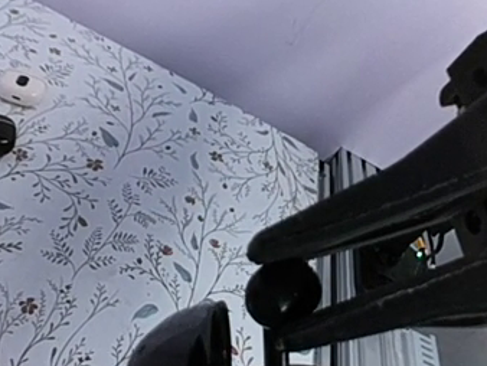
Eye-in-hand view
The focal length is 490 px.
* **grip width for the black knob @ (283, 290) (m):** 0.016
